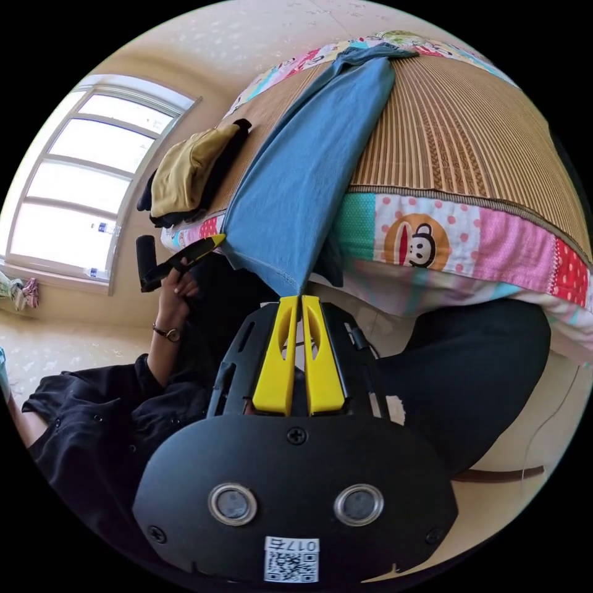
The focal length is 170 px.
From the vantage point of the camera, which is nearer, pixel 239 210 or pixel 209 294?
pixel 239 210

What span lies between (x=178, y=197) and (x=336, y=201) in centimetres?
43.2

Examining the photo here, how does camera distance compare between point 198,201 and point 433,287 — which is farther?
point 198,201

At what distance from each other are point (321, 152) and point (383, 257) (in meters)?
0.162

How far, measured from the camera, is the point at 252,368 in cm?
7.1

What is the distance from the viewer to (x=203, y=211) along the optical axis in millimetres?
423

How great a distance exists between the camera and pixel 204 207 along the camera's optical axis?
0.406m

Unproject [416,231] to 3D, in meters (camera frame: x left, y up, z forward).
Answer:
(-0.123, 0.074, 0.147)

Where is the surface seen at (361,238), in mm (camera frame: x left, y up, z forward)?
(-75, 75, 187)

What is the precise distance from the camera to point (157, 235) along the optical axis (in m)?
1.029

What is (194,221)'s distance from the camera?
0.469 m

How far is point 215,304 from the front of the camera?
396 mm

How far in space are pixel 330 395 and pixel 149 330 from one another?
1661mm

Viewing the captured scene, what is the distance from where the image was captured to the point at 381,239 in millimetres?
173

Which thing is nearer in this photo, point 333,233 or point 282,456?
point 282,456

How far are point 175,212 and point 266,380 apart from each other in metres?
0.571

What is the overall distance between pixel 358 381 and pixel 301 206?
0.201 meters

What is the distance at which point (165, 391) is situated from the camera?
288mm

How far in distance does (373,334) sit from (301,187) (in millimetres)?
746

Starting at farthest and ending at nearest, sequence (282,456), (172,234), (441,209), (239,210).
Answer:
(172,234), (239,210), (441,209), (282,456)

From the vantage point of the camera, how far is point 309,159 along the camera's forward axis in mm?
191

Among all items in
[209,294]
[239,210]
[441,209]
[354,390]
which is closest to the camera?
[354,390]

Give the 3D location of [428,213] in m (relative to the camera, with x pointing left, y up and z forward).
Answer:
(-0.133, 0.090, 0.132)
